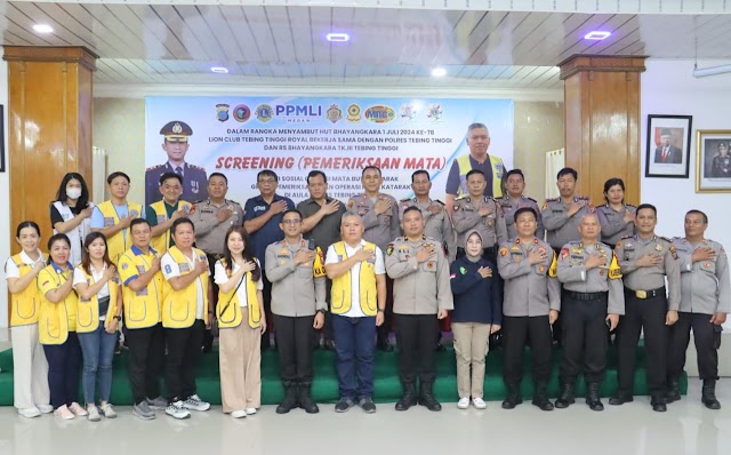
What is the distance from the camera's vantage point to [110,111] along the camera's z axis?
26.0 feet

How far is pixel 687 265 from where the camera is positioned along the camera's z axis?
481cm

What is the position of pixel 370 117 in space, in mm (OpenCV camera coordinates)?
(58, -1251, 7508)

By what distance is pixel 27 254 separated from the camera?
4.49 meters

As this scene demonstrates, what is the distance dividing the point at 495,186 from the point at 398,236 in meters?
2.46

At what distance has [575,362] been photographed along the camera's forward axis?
475 cm

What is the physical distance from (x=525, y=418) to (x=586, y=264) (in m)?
1.15

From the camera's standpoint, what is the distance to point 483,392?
4.88 meters

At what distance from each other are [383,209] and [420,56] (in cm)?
161

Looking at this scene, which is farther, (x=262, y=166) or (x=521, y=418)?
(x=262, y=166)

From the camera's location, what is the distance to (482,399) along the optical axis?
4.83 metres

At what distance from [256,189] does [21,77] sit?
2613 millimetres

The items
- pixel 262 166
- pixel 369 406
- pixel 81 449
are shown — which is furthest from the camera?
pixel 262 166

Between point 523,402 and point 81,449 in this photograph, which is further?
point 523,402

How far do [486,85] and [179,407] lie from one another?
5177 millimetres

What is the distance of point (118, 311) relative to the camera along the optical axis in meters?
4.50

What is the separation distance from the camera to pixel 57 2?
4492 millimetres

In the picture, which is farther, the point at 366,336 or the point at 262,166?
the point at 262,166

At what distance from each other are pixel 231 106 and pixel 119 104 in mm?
1520

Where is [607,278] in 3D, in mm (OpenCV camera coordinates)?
(1724, 363, 4723)

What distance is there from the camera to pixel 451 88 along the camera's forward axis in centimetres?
792

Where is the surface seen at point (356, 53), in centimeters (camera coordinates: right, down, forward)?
(-8, -155, 590)

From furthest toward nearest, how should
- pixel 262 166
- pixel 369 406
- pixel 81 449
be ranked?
pixel 262 166
pixel 369 406
pixel 81 449
